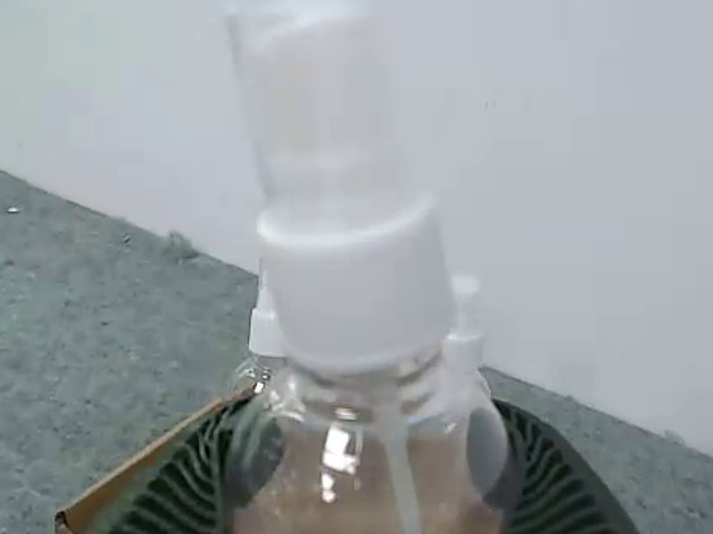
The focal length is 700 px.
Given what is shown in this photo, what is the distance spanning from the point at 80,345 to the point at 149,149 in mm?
227

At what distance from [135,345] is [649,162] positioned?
37.2 cm

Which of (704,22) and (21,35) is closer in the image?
(704,22)

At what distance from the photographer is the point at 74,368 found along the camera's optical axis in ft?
1.559

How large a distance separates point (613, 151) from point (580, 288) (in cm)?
10.7

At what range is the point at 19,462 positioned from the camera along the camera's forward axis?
396 mm

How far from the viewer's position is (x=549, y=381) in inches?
21.62

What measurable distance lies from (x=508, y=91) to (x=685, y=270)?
17.3cm

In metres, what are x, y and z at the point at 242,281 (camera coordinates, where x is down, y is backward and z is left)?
(0.012, -0.599, 0.095)

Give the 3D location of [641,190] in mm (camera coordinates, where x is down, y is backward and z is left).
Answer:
(-52, -463, -192)

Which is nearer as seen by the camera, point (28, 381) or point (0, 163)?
point (28, 381)

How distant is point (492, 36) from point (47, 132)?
463 mm

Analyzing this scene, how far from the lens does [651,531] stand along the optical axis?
403 millimetres

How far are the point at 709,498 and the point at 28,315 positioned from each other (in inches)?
18.81

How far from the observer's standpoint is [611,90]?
17.59 inches

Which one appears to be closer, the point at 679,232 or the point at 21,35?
the point at 679,232

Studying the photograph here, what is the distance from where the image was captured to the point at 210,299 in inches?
22.40

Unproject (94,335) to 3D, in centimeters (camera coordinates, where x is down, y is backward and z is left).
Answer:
(4.8, -51.1, 18.2)

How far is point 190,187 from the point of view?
25.79 inches

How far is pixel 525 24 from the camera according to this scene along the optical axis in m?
0.457

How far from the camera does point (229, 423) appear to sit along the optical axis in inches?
4.34
